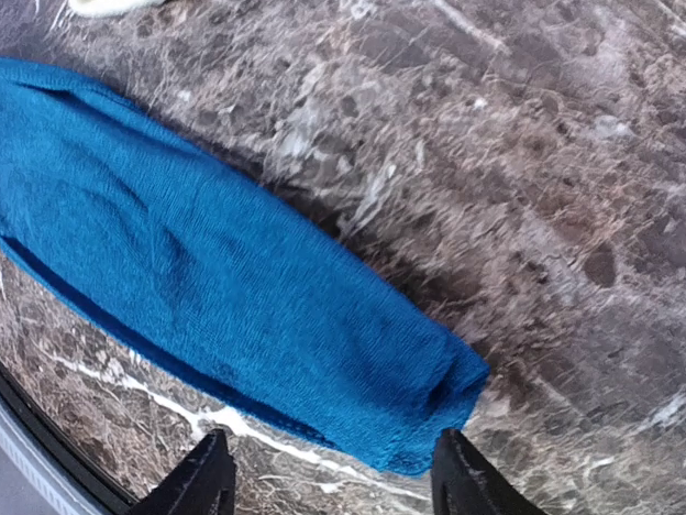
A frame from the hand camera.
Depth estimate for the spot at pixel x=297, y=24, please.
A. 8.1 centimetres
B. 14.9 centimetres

B.

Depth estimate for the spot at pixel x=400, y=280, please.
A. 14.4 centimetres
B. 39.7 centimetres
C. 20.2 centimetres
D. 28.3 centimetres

A.

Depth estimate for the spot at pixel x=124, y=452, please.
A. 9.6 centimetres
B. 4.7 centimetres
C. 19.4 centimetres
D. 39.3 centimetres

C.

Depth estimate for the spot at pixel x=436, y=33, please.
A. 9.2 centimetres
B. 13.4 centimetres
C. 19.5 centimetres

B.

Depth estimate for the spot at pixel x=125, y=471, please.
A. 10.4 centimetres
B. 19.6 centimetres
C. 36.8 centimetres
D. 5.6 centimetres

B.

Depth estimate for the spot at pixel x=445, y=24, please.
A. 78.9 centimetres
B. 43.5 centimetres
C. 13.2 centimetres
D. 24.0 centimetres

C.

